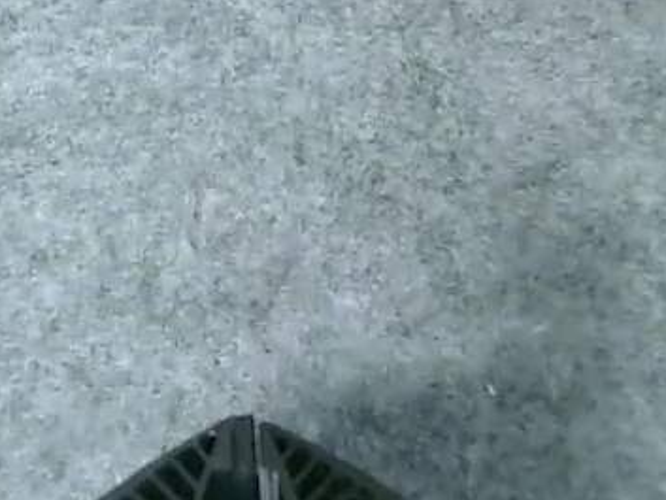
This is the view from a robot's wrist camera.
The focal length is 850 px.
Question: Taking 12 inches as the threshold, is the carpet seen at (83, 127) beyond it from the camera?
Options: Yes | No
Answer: No

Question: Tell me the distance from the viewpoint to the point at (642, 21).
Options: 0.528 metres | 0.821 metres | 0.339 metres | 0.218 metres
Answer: 0.218 metres

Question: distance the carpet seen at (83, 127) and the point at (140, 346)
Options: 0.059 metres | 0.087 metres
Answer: 0.059 metres

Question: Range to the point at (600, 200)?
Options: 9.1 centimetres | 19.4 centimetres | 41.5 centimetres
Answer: 19.4 centimetres

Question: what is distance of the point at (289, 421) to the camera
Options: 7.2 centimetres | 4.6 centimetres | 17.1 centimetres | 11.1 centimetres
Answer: 17.1 centimetres

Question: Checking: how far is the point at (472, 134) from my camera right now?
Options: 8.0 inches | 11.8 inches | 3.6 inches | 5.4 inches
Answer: 8.0 inches

